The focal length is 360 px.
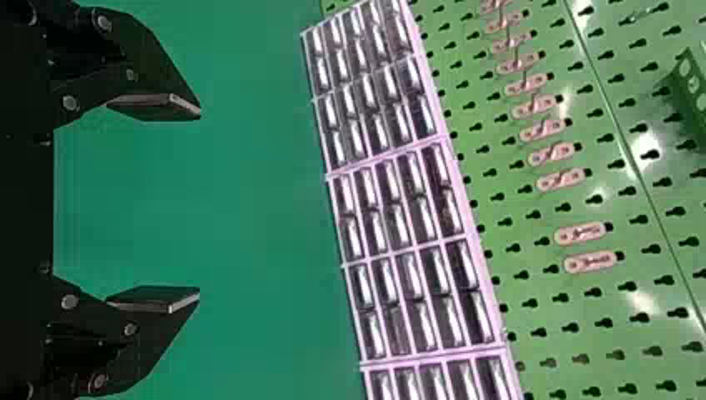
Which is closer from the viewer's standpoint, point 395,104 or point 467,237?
point 467,237

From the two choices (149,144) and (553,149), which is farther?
(553,149)

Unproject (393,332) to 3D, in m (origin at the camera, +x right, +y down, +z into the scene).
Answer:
(0.062, 0.206, 0.572)

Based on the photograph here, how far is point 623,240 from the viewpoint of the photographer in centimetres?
59.2

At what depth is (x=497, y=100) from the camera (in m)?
0.72

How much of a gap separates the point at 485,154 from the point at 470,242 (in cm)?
24.0

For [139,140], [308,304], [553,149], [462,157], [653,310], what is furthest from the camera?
[462,157]

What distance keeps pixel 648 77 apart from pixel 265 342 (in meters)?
0.75

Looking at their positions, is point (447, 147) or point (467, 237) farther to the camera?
point (447, 147)

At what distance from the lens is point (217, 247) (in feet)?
1.28

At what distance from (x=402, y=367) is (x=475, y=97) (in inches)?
21.04

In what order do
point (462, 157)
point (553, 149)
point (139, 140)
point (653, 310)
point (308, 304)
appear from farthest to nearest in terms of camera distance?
point (462, 157), point (553, 149), point (653, 310), point (308, 304), point (139, 140)

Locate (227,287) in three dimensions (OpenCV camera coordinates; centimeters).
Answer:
(-13.8, 9.1, 38.8)

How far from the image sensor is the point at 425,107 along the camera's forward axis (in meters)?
0.61

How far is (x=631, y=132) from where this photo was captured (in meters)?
0.61

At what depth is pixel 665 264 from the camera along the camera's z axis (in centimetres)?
56.5

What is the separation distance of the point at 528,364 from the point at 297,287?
43.0 centimetres

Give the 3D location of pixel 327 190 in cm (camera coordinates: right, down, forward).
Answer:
(-5.1, -2.3, 66.4)

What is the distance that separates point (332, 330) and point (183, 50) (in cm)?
42.9

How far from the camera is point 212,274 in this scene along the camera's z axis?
14.80 inches

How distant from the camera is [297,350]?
467mm

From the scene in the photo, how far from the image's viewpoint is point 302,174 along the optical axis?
595 mm

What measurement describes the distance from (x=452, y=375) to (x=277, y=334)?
0.875ft
